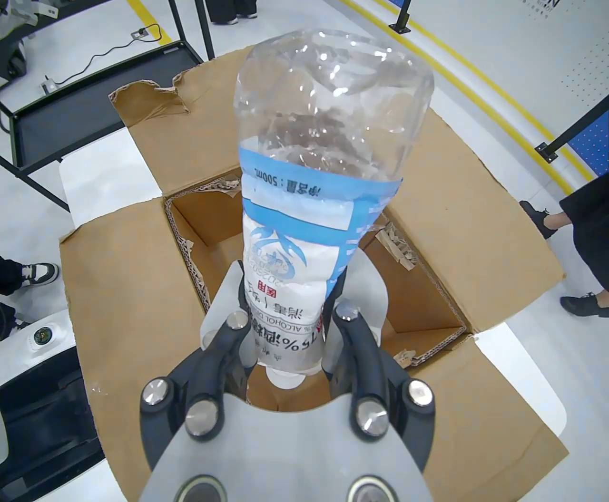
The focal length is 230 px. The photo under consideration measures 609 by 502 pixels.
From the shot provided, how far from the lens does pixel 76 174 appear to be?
446 millimetres

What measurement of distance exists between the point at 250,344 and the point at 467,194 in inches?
11.97

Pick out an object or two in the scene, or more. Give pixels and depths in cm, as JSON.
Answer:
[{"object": "bottle", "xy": [328, 143], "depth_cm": 6.0}, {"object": "open box", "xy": [134, 285], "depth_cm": 22.7}]

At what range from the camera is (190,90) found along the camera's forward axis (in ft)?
0.874

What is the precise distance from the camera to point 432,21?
1616 mm

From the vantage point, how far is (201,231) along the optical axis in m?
0.364

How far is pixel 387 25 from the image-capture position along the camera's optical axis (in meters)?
1.808

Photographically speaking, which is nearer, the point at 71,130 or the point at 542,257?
the point at 542,257

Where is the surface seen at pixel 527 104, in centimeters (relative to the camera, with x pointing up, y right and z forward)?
(97.7, 151.1, 143.3)

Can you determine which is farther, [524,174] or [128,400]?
[524,174]

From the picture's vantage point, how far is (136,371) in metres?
0.199

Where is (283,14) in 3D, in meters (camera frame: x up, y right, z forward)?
(1.945, -0.173, 1.784)

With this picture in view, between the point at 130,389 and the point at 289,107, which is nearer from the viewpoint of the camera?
the point at 289,107

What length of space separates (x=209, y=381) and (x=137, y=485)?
21.8 centimetres

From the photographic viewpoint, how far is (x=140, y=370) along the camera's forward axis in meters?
0.200

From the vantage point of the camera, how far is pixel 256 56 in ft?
0.213

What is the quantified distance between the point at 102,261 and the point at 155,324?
0.093m

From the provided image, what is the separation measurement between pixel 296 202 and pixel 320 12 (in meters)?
2.700
